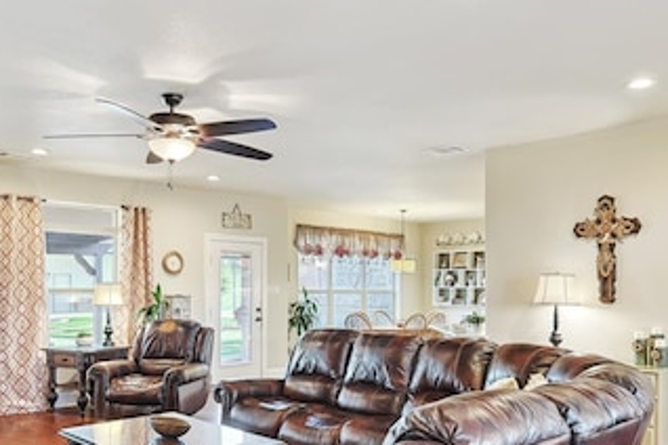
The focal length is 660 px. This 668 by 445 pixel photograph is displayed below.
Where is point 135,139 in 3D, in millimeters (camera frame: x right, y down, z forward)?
(-1644, -670, 5477)

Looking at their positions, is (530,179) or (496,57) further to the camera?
(530,179)

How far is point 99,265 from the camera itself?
7.36 m

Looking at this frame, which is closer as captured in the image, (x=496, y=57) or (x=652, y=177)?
(x=496, y=57)

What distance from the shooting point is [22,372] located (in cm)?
632

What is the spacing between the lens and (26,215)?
650cm

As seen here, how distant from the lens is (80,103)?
4401 mm

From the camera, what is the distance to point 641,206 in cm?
501

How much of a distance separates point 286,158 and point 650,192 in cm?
310

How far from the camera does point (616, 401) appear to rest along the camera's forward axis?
2292 mm

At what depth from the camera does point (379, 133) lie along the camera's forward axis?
5.39 meters

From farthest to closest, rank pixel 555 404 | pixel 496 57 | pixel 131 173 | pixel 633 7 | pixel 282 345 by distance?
pixel 282 345, pixel 131 173, pixel 496 57, pixel 633 7, pixel 555 404

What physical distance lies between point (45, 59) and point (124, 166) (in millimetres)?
3175

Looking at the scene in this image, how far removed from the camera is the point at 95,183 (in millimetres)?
7186

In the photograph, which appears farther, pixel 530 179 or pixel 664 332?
pixel 530 179

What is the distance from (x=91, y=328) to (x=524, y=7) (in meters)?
5.88

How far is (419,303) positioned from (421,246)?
1020 mm

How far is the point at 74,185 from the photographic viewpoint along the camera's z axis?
6998 millimetres

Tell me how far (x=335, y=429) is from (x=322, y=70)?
210 cm

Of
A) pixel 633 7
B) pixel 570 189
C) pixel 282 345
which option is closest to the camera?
pixel 633 7

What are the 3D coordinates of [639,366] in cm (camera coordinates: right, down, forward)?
(215, 103, 470)

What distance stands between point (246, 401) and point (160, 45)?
240 cm

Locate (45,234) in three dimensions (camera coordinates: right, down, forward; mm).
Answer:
(-3015, 130, 6778)
